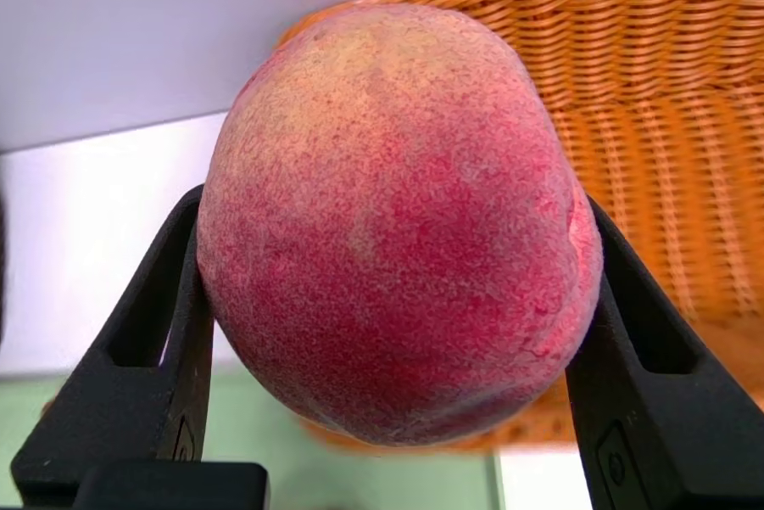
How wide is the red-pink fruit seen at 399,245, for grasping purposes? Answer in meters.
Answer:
0.060
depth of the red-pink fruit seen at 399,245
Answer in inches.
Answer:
2.9
